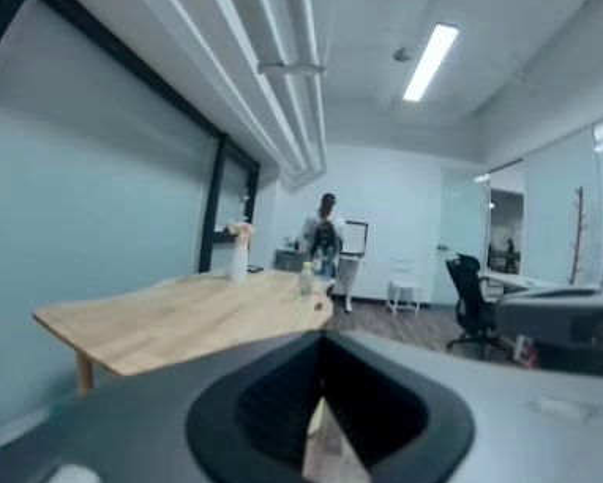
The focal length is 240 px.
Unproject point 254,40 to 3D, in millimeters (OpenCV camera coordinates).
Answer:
(-281, -1123, 1062)

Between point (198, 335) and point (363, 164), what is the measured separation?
4093mm

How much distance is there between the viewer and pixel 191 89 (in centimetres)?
130.2

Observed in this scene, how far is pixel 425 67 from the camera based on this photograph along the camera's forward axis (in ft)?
7.048

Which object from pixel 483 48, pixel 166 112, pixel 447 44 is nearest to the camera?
pixel 166 112

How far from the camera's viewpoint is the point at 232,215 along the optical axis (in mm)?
2810

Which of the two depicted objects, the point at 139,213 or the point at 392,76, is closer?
the point at 139,213

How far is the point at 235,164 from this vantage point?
2638 mm

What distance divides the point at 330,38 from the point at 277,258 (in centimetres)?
333.0

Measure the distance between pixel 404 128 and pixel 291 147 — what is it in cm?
255.3

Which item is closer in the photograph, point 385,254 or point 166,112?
point 166,112

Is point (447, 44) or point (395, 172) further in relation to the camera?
point (395, 172)

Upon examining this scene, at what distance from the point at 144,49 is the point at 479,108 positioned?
5383 mm

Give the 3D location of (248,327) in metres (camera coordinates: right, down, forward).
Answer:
(-0.172, 0.281, 0.755)

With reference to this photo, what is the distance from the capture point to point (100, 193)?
3.395 ft

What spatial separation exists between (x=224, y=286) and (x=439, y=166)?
4.286m

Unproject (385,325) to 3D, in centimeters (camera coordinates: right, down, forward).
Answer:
(113.4, 117.1, 307.8)

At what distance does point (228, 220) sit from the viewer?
2705 millimetres

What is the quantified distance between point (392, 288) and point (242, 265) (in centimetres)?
320.9

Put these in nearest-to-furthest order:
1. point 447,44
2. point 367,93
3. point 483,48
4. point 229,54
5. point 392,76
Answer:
point 229,54
point 447,44
point 483,48
point 392,76
point 367,93

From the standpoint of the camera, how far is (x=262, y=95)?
5.623ft

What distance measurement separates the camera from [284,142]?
276.1cm

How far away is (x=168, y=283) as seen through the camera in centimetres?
109.9
